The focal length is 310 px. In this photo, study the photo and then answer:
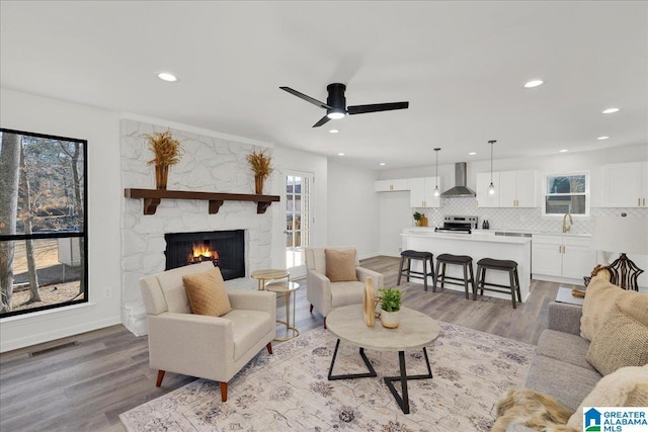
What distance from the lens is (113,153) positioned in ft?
12.0

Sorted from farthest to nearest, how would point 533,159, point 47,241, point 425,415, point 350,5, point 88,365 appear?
point 533,159 → point 47,241 → point 88,365 → point 425,415 → point 350,5

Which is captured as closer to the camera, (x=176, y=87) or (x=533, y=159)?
(x=176, y=87)

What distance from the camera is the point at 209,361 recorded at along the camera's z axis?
224 centimetres

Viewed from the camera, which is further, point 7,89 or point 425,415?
point 7,89

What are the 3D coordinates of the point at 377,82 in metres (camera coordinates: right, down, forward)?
(0.47, -1.19, 2.75)

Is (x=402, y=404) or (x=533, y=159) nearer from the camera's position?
(x=402, y=404)

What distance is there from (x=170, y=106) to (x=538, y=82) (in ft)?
12.1

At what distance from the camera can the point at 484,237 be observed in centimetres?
489

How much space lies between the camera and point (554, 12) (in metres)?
1.79

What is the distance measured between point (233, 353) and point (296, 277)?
3.61 meters

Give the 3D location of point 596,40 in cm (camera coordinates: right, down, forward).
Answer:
(184, -118, 207)

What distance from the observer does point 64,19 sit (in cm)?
189

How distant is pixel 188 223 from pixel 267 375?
2.52 m

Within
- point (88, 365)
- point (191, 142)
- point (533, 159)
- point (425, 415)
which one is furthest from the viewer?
point (533, 159)

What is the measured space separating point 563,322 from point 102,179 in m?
4.76

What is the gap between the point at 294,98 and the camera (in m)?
3.15

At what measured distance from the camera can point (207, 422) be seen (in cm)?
203

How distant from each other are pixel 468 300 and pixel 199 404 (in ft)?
12.9

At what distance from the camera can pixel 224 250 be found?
4785 mm

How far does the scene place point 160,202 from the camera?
3.91 meters

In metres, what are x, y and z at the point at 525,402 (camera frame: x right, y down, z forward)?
(0.90, 0.83, 1.37)

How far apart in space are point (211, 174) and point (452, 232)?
481 centimetres
